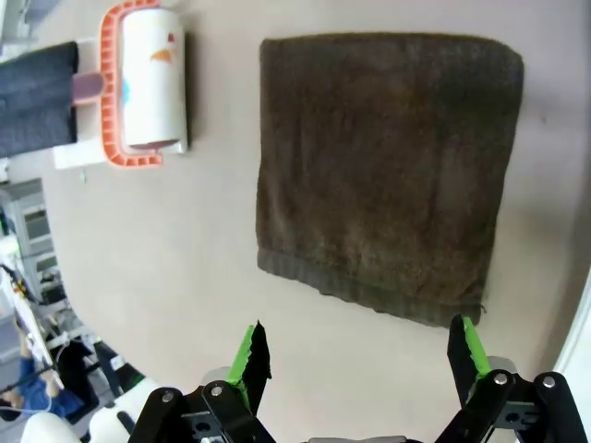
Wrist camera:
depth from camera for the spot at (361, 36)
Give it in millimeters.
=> ~163 millimeters
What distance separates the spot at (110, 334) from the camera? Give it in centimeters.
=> ~49.9 centimeters
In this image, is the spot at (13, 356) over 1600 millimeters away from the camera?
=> yes
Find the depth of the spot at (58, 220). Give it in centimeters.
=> ~50.7 centimeters
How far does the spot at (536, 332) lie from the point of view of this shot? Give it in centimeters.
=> ~15.6 centimeters
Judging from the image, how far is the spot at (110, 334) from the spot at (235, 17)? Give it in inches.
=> ~20.2 inches
